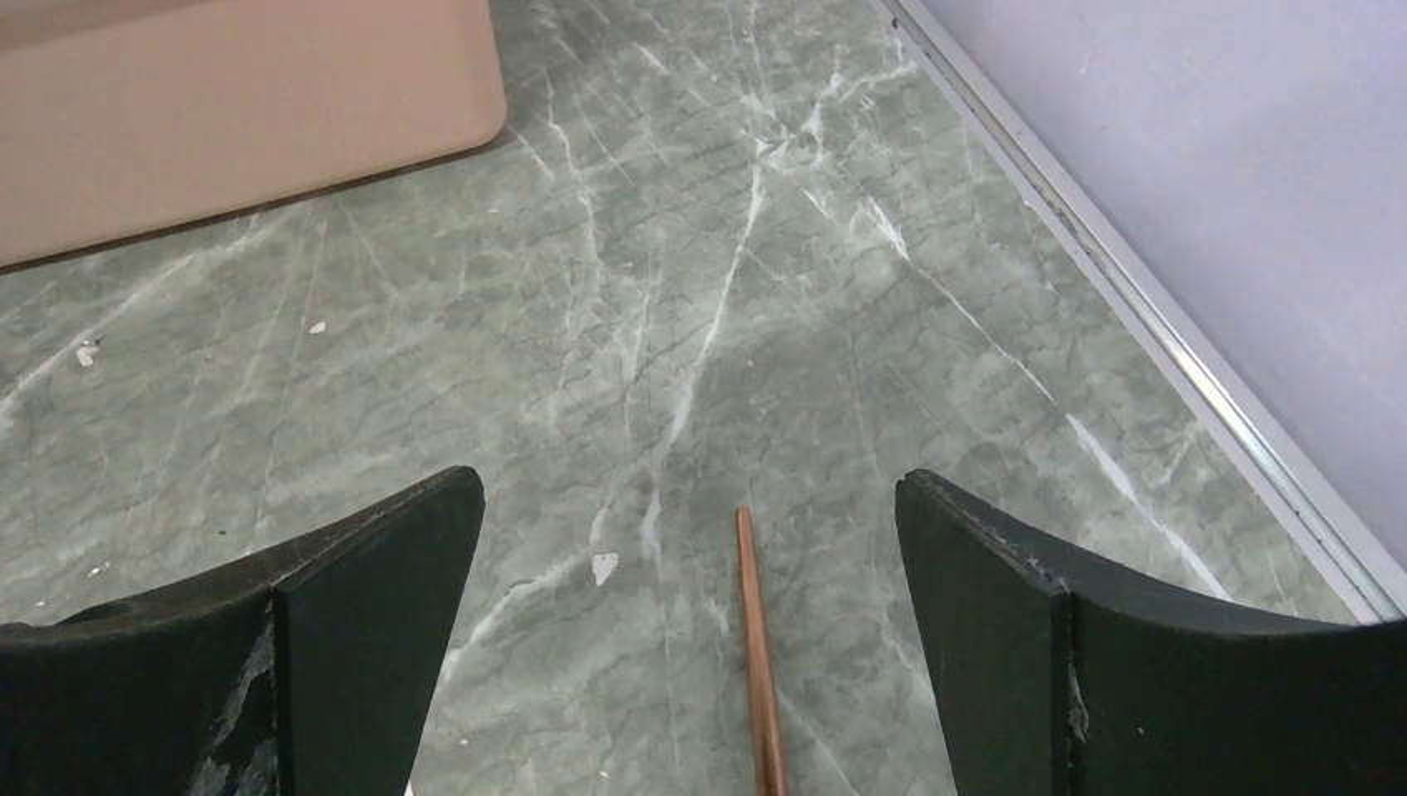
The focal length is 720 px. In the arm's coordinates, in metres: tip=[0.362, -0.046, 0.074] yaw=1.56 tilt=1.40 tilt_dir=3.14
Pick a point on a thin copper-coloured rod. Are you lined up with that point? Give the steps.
Thin copper-coloured rod: at (762, 665)
Going straight down, the gripper lands at: (701, 578)
Offset right in the picture ≈ 0.017 m
Offset up in the picture ≈ -0.024 m
Picture right, in the arm's axes = (cos(yaw), sin(yaw)) = (cos(1.56), sin(1.56)) = (0.011, 1.000)
Picture up, in the arm's axes = (-sin(yaw), cos(yaw)) = (-1.000, 0.011)
Move = offset right × picture right + offset up × picture up = 0.017 × (0.011, 1.000) + (-0.024) × (-1.000, 0.011) = (0.024, 0.017) m
New position = tip + move = (0.362, -0.046) + (0.024, 0.017) = (0.386, -0.029) m
Distance to move = √(0.024² + 0.017²) = 0.029 m
Lined up (within 0.02 m)? 0.029 ≥ 0.02, so no
